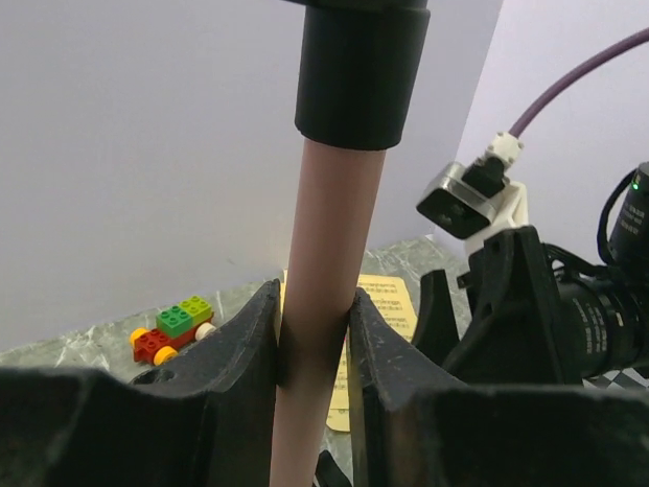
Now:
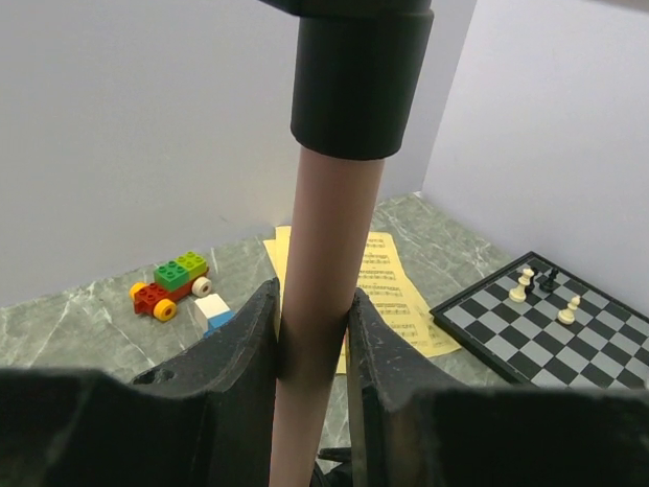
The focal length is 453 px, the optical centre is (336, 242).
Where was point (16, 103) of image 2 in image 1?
[23, 143]
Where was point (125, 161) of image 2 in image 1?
[132, 202]
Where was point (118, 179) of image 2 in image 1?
[124, 220]
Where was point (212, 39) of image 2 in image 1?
[225, 81]
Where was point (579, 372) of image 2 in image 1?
hidden
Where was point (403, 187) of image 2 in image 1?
[415, 229]
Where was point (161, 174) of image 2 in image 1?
[168, 215]
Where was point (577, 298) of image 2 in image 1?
hidden
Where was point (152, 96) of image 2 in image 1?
[162, 137]
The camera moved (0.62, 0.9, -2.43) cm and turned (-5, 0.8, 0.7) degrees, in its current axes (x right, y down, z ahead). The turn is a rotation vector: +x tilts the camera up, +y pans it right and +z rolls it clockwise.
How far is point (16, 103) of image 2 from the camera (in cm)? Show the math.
Same point in image 1: (23, 143)
Lens distortion: small
Without the rotation = (23, 143) rotated by (5, -0.8, -0.7) degrees = (5, 103)
Parallax in x = 5 - 16 = -11 px
Pixels from centre = 5 - 336 = -331 px
Depth = (focal length · move right - pixels from centre · move ahead) / parallax = (453 · 0.62 - (-331) · (-2.43)) / (-11) = (280.86 - 804.33) / (-11) = -523.47 / (-11) = 47.6 cm
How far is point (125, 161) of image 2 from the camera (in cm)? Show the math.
Same point in image 1: (132, 202)
Lens distortion: small
Without the rotation = (132, 202) rotated by (5, -0.8, -0.7) degrees = (121, 164)
Parallax in x = 121 - 125 = -4 px, too small to triangulate
Estimated depth ≈ 57.1 cm
